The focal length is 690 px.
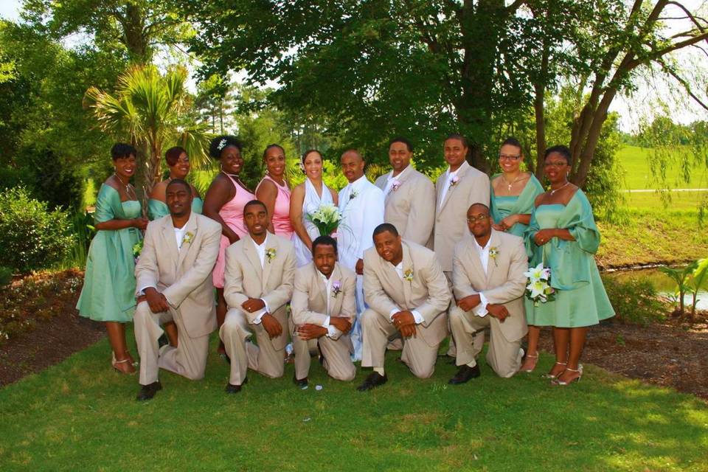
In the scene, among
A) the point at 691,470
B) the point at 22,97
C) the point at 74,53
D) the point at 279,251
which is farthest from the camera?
the point at 22,97

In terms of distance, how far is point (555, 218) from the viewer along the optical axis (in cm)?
680

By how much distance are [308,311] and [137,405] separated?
183 centimetres

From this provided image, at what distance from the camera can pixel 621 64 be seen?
13383 millimetres

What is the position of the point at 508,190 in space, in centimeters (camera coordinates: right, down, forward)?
(165, -48, 741)

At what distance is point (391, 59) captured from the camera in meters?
11.0

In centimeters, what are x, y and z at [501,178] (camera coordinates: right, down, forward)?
(161, -63, 754)

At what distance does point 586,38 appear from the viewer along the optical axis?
12812 mm

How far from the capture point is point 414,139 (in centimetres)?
1148

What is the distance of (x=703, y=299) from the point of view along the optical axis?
15.0 meters

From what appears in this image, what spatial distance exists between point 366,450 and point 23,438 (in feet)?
9.28

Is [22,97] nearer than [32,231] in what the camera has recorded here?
No

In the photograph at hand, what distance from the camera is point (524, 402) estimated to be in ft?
20.7

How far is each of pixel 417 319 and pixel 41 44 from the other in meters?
20.3

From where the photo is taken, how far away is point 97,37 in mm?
22594

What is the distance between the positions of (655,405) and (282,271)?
3758 millimetres

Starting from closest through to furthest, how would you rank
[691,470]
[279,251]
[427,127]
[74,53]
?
[691,470] < [279,251] < [427,127] < [74,53]

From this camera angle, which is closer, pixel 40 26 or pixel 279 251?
pixel 279 251

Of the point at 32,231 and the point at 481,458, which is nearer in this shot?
the point at 481,458

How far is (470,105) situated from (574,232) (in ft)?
25.4

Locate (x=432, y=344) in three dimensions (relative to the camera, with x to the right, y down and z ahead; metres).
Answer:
(0.81, 1.11, 7.12)

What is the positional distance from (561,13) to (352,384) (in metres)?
9.14

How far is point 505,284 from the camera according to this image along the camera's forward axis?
6.95 m
